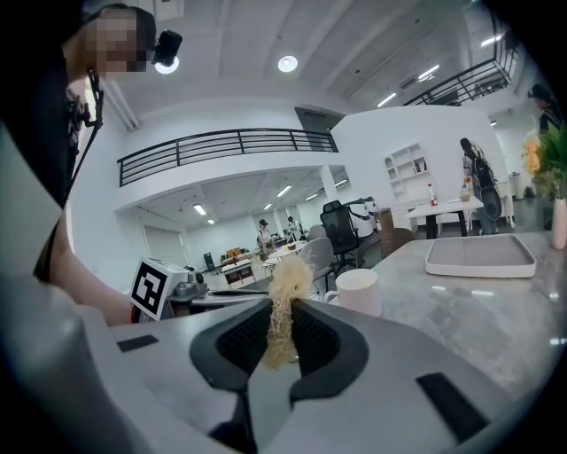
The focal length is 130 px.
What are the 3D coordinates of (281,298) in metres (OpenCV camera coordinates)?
(-0.001, 0.052, 0.098)

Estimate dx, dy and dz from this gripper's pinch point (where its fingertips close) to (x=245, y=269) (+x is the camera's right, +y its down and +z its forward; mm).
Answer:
(-777, 748, 2614)

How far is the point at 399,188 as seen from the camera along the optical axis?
8.094ft

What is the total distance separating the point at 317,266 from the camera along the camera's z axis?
1.089 meters

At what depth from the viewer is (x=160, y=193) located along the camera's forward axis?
2.010 metres

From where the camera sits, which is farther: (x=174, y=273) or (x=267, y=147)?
(x=267, y=147)

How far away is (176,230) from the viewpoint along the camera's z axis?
16.164 feet

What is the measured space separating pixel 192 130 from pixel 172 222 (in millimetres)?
3722

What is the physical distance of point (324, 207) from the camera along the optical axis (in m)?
2.303

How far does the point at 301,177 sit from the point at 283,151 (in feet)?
4.264

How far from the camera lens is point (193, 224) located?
547.4 cm

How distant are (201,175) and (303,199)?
13.486ft

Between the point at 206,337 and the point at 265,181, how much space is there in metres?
4.053

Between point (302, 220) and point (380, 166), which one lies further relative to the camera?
point (302, 220)

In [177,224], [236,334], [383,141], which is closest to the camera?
[236,334]

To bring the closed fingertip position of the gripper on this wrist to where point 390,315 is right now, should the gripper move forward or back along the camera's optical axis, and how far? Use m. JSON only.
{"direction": "forward", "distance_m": 0.098}

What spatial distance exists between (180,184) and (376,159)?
4.470 m

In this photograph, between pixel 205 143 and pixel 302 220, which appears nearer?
pixel 205 143

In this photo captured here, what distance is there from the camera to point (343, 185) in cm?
464.5

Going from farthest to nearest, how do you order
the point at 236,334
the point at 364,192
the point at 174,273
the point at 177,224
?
the point at 177,224, the point at 364,192, the point at 174,273, the point at 236,334

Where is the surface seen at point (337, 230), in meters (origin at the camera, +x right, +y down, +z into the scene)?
(0.923, -0.004, 2.152)

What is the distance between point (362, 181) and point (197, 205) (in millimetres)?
4666

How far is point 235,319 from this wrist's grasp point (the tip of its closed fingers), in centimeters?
4.3

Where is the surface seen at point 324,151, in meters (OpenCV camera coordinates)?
(1.253, -2.407, 3.580)

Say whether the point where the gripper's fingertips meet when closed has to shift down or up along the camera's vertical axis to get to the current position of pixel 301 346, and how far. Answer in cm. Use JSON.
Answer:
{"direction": "down", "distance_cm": 3.7}

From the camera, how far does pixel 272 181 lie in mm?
3937

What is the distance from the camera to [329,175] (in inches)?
140.02
